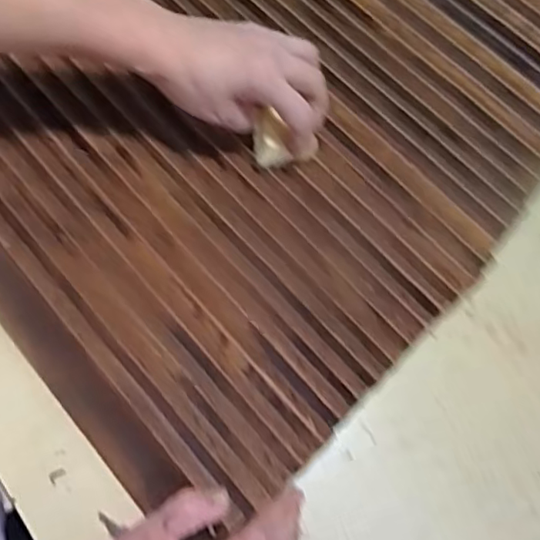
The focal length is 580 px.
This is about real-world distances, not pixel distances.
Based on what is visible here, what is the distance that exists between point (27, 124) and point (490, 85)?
40.5 centimetres

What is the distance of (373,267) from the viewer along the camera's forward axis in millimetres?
451

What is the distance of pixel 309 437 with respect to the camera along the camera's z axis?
0.406 metres

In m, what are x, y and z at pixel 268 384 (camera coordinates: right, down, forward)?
(-0.003, 0.077, 0.414)

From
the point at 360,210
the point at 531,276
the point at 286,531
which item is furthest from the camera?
the point at 531,276

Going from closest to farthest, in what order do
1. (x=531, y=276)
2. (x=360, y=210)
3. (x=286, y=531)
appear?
(x=286, y=531)
(x=360, y=210)
(x=531, y=276)

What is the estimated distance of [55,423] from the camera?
44.2cm

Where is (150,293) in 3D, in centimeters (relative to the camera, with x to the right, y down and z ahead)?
(-8.8, 1.6, 42.5)

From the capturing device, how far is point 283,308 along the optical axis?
43.3cm

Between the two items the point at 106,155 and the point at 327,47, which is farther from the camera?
the point at 327,47

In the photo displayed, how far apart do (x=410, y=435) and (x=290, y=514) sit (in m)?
0.112

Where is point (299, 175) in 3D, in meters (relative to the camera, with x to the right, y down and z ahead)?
(0.023, -0.078, 0.466)

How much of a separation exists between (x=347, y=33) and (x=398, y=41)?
47mm

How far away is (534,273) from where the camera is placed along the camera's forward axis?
1.710 feet

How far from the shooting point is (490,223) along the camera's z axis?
0.479 m

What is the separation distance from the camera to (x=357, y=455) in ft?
1.529

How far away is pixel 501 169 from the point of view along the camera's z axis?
1.639 ft

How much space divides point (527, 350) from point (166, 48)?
0.377 m

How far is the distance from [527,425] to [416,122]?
258mm

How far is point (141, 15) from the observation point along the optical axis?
0.362 metres

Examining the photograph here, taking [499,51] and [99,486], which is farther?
[499,51]

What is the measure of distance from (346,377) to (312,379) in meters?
0.024

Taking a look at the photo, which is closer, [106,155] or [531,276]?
[106,155]
